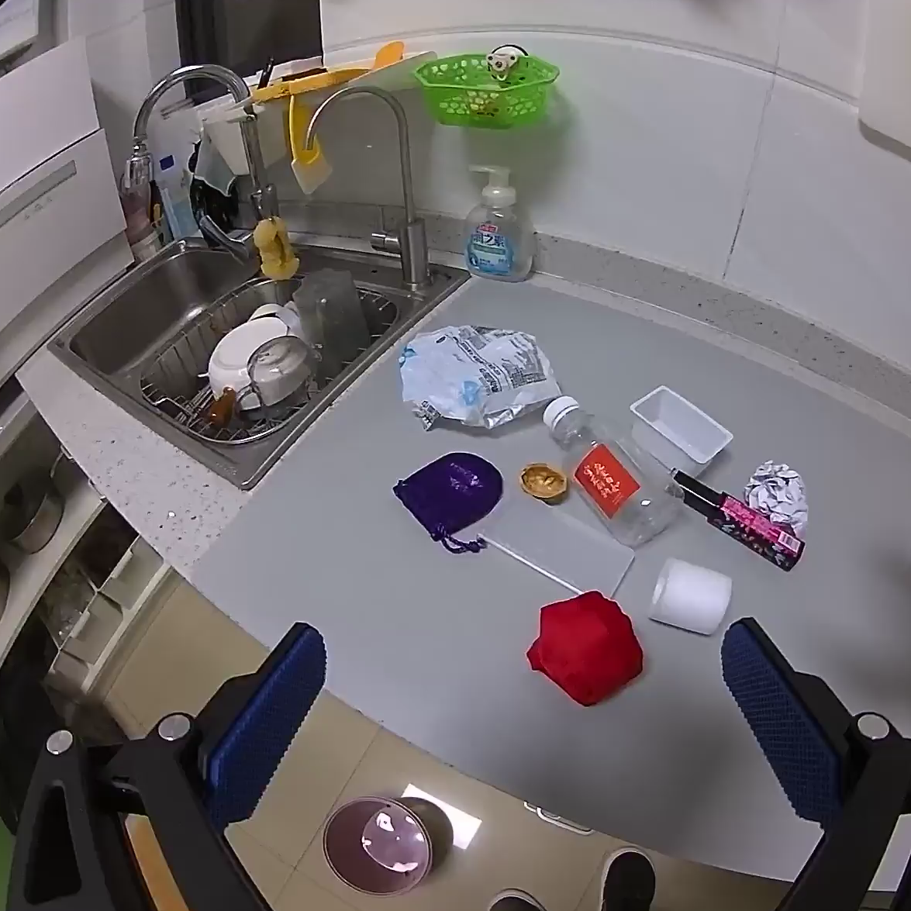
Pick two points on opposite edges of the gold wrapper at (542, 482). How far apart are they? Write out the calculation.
Actual span ≈ 4.2 cm
Endpoints: (519, 473), (568, 492)
Span in pixels = √((568 - 519)² + (492 - 473)²) = 53 px
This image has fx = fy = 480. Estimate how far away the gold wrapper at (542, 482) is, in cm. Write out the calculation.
Distance from the camera = focal length × actual span / span in pixels = 480 × 4.2 / 53 = 38.0 cm
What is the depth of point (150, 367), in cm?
49.1
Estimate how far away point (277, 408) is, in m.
0.489
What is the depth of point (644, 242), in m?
0.505
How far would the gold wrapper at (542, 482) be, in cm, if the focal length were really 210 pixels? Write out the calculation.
Distance from the camera = focal length × actual span / span in pixels = 210 × 4.2 / 53 = 16.6 cm
